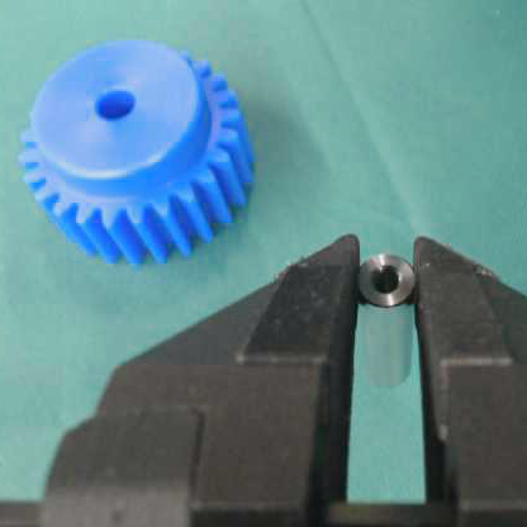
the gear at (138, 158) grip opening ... 7.9 cm.
